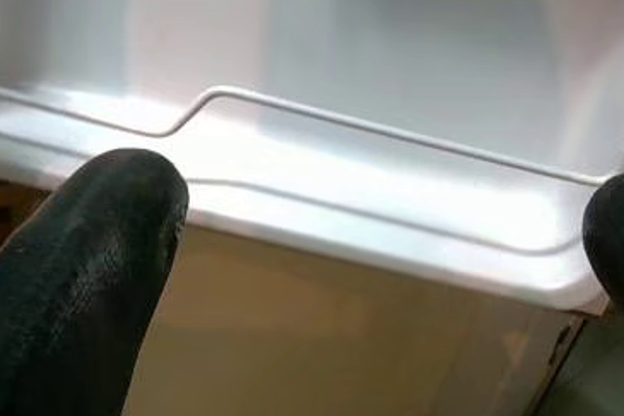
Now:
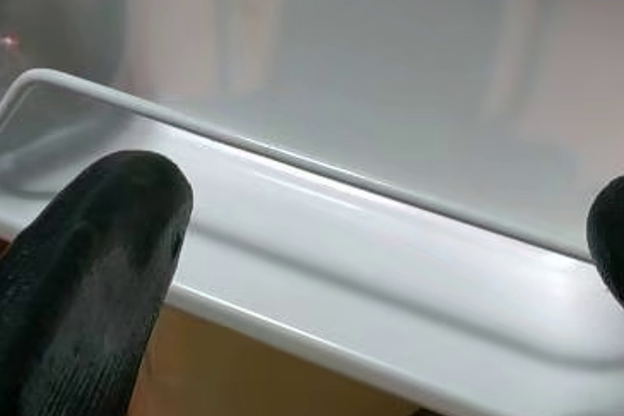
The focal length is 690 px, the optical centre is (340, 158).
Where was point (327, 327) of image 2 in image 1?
moved
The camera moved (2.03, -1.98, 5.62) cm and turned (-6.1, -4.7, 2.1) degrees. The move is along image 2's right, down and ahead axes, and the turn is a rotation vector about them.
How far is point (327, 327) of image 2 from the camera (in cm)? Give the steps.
Same point in image 1: it moved, so can't triangulate
Estimated depth ≈ 17.8 cm
